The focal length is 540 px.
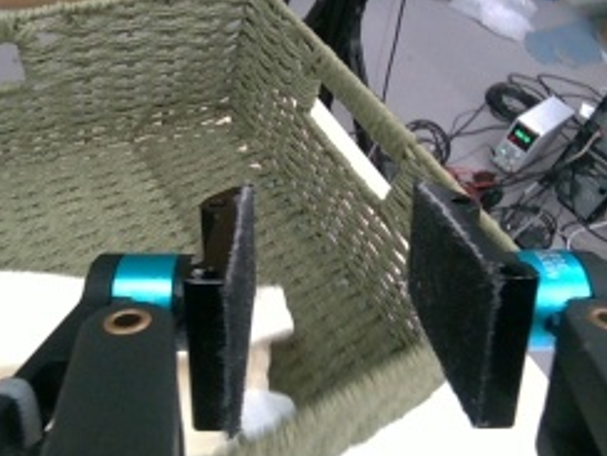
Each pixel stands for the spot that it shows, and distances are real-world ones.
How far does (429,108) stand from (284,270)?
1458 mm

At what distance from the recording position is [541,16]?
2.251 meters

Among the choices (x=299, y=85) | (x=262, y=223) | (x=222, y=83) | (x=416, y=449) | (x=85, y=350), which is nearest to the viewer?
(x=85, y=350)

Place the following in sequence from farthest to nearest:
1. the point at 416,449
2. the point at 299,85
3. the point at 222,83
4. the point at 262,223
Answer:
1. the point at 222,83
2. the point at 262,223
3. the point at 299,85
4. the point at 416,449

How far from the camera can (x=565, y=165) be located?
1.440 m

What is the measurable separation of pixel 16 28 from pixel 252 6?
0.474 feet

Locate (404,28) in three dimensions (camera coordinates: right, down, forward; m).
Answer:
(0.364, -0.723, 1.955)

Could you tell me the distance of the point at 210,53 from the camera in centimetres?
36.7

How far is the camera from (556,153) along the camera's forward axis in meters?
1.475

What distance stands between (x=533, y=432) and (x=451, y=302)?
0.896ft

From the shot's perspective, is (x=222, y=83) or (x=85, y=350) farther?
(x=222, y=83)

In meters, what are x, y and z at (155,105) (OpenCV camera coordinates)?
(-0.106, -0.087, 0.379)

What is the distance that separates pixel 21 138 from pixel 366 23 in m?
1.761

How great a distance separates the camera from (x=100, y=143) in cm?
37.3

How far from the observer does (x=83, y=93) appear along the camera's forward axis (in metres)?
0.333

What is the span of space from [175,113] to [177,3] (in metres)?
0.090

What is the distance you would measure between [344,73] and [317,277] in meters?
0.125

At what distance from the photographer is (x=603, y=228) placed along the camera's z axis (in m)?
1.452

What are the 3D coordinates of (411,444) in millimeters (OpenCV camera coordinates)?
(58, 117, 298)

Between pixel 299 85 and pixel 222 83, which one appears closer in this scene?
pixel 299 85

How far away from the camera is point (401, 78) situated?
1752mm

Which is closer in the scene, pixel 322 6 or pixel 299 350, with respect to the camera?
pixel 299 350

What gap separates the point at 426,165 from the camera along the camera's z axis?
10.27 inches
